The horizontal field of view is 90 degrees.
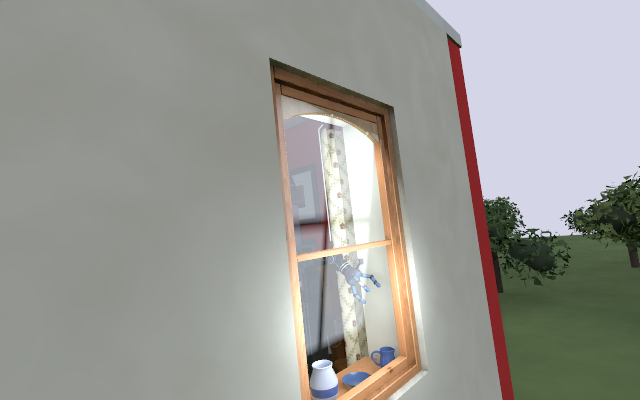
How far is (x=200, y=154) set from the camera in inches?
31.06

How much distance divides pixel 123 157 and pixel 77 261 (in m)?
0.22

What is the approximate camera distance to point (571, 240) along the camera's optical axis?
38.71m

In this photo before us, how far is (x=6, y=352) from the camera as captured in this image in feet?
1.66

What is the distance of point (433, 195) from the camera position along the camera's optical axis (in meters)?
1.71

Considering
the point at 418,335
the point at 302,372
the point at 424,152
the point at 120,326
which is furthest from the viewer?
the point at 424,152

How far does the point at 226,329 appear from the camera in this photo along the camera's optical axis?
2.533 feet

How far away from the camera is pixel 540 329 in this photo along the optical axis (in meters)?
11.31

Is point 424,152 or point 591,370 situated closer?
point 424,152

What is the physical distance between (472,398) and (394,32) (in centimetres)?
195.9

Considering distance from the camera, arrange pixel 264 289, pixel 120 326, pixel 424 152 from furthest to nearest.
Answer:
pixel 424 152 > pixel 264 289 > pixel 120 326

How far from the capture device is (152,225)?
686 mm

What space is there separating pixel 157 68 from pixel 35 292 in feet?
1.68

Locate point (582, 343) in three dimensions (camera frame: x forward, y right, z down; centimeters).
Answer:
(981.3, 801.4, 438.1)

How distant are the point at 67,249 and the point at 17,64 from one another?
33.7 cm

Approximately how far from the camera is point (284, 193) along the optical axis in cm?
100.5

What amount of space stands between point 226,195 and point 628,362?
11.99 metres

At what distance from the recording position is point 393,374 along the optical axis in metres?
1.31

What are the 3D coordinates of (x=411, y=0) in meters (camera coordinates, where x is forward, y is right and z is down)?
(1.881, 0.535, -1.167)

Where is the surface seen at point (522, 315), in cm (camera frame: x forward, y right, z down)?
(1302.0, 820.2, 467.8)

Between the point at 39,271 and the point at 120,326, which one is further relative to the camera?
the point at 120,326

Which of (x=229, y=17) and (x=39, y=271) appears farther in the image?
(x=229, y=17)

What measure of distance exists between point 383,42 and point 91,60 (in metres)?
1.28
